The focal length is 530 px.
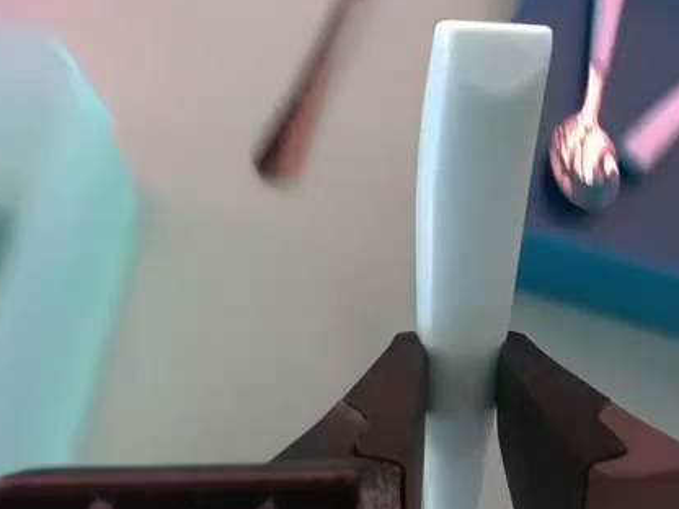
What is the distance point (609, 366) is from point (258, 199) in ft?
0.493

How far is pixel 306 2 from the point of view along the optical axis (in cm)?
24.9

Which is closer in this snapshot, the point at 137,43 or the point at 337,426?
the point at 337,426

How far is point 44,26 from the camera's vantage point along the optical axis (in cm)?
24.8

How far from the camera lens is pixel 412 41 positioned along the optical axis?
0.789 feet

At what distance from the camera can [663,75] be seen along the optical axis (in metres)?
0.236

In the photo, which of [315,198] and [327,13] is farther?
[327,13]

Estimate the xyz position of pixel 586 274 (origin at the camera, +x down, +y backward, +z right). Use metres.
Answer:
(0.007, -0.173, 0.086)

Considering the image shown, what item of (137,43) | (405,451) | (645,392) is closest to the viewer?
(405,451)

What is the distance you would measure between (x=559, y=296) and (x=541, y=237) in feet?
0.134

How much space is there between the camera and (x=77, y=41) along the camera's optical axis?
0.803ft

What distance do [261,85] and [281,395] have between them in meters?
0.131

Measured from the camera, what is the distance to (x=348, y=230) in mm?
211

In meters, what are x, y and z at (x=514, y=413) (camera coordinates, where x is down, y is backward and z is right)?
(0.025, -0.079, 0.027)

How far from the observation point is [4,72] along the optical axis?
0.240 meters

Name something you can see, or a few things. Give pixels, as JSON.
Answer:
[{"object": "pale mint-green handle", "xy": [475, 178]}]

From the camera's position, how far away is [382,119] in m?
0.227

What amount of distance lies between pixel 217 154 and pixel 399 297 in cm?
9.5
